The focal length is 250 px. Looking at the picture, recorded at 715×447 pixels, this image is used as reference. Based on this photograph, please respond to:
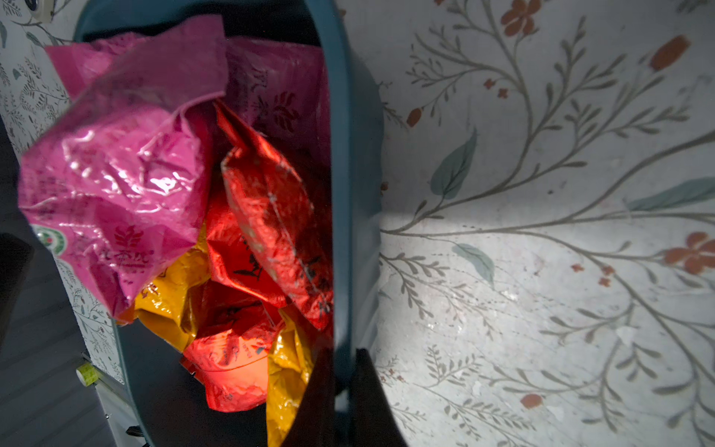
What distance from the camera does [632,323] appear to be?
10.7 cm

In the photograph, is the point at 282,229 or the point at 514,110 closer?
the point at 282,229

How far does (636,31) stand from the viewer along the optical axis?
3.38 inches

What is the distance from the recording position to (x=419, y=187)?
0.131 meters

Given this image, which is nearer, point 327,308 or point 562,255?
point 327,308

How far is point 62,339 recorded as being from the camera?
46.2 cm

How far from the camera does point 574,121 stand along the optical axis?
0.098m

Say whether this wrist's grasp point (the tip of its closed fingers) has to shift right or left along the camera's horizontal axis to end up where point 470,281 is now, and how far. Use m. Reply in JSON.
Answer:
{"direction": "right", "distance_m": 0.064}

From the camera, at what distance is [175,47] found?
3.41 inches

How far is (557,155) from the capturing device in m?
0.103

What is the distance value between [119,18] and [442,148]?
0.488ft

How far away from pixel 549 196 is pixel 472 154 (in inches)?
1.41

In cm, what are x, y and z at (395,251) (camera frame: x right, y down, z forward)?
(2.8, 1.8, 14.7)

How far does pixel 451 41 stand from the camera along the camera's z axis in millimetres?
109

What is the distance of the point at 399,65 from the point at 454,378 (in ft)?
0.545

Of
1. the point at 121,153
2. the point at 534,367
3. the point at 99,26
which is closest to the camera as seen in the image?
the point at 121,153

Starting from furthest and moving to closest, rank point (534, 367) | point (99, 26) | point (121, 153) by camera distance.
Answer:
point (534, 367), point (99, 26), point (121, 153)

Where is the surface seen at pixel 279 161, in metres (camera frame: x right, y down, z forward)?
(-0.022, -0.018, 0.082)

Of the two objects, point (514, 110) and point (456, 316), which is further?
point (456, 316)

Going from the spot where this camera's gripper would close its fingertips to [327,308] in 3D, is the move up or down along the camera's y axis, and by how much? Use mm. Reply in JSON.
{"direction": "up", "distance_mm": 21}

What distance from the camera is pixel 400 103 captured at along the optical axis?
0.408 feet

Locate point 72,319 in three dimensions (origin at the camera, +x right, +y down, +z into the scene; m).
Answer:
(-0.517, 0.174, 0.469)

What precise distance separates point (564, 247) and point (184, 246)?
0.158 metres

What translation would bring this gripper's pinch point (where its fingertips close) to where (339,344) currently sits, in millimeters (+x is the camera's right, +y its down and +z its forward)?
(-3, -17, -22)

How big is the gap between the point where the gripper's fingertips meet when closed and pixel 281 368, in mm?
33

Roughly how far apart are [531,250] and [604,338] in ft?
0.157
